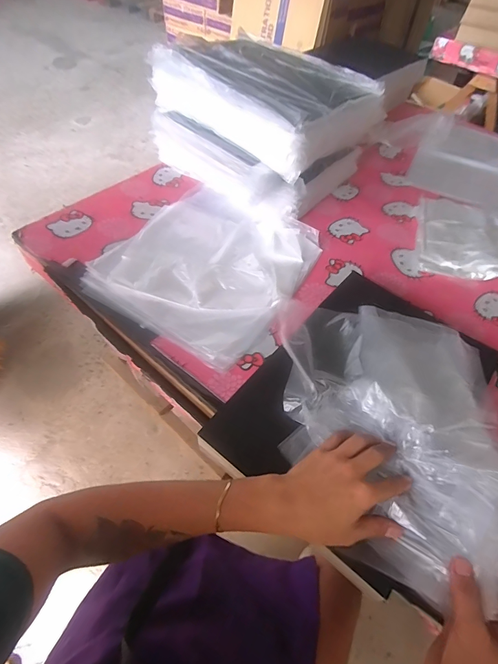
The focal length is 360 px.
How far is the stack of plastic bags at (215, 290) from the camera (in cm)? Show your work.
Opposite edges: (109, 249), (259, 344)
True span ≈ 32.9 cm
Span in the image = √((259 - 109)² + (344 - 249)²) = 178 px
Depth = focal length × true span / span in the image = 360 × 32.9 / 178 = 66.5 cm
